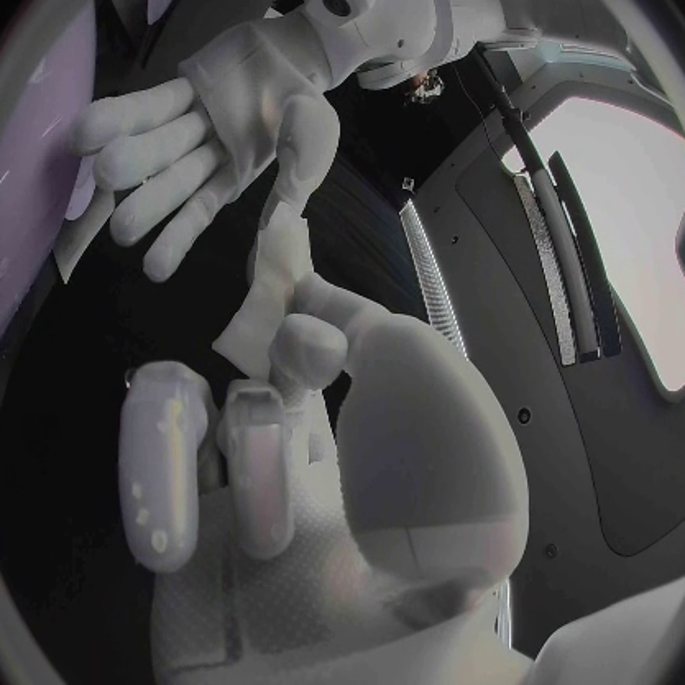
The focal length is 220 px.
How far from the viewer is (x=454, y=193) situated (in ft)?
7.465

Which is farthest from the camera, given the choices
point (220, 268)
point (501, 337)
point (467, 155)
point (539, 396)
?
point (467, 155)

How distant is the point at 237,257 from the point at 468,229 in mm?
2214

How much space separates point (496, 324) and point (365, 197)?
1.564 meters

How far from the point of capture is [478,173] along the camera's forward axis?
6.582ft

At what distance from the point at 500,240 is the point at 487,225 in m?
0.230

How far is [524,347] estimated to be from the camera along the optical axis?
1.272 metres

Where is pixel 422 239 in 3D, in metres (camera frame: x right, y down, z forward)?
(0.938, -0.980, 2.396)

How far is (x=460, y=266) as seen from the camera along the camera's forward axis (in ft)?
6.397

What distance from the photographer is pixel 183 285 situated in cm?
56.3

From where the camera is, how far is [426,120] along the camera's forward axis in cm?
225.7

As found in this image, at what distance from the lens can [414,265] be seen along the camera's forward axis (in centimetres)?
229.6

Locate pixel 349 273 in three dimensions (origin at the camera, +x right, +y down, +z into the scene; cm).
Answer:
(3.8, -32.3, 126.7)

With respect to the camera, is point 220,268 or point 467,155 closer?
point 220,268

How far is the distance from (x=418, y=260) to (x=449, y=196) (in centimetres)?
86.6

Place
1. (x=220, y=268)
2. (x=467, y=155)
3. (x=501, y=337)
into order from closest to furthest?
1. (x=220, y=268)
2. (x=501, y=337)
3. (x=467, y=155)

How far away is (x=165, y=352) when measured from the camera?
18.39 inches

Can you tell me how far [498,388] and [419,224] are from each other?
1.913 m

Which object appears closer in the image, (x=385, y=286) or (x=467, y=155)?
(x=385, y=286)

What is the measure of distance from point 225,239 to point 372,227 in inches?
54.94

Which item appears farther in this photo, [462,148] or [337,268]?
[462,148]

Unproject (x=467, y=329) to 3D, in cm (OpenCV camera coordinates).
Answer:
(106.5, -10.1, 171.3)

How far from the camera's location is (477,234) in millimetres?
1886
